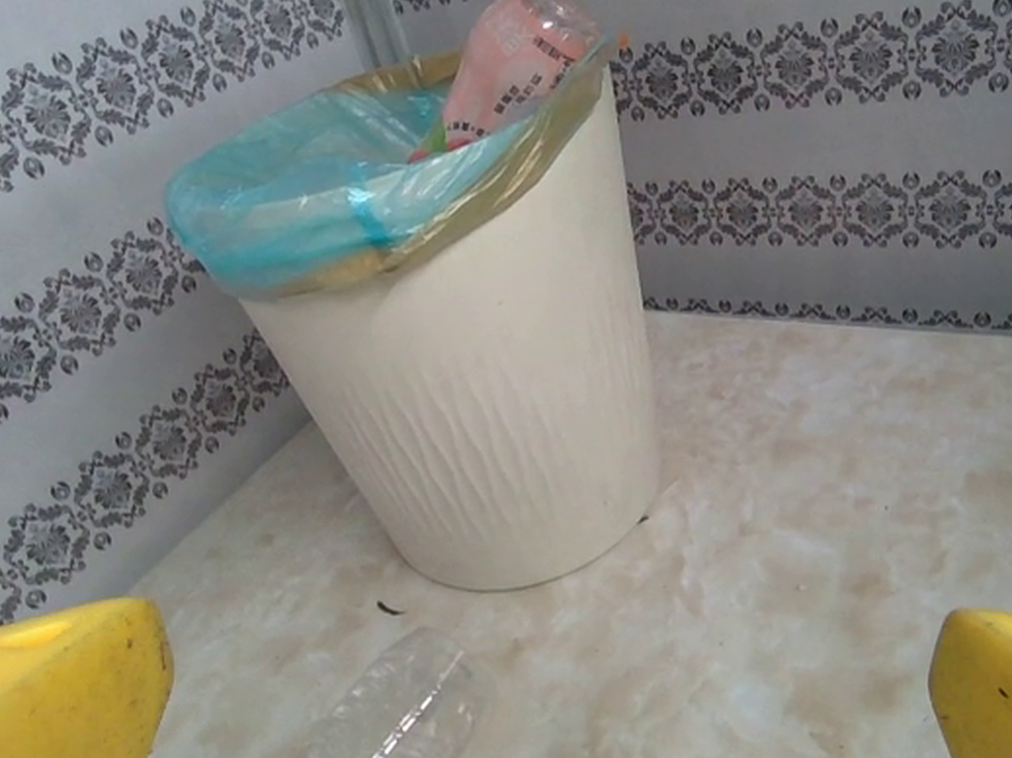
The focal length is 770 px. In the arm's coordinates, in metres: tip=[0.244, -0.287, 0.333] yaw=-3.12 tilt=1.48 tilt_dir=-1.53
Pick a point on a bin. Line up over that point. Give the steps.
Bin: at (475, 381)
Spot straight below the gripper: below the image
Error right in the image ≈ -0.073 m
Error up in the image ≈ 0.284 m
Image right, in the arm's axes = (cos(yaw), sin(yaw)) = (cos(-3.12), sin(-3.12)) = (-1.000, -0.022)
Image up, in the arm's axes = (-sin(yaw), cos(yaw)) = (0.022, -1.000)
Move = error right × image right + error up × image up = -0.073 × (-1.000, -0.022) + 0.284 × (0.022, -1.000) = (0.079, -0.282) m
Target = tip + move = (0.244, -0.287) + (0.079, -0.282) = (0.323, -0.569) m
Distance to move = √(0.079² + (-0.282)²) = 0.293 m
Lined up before moving (within 0.02 m)? 0.293 ≥ 0.02, so no
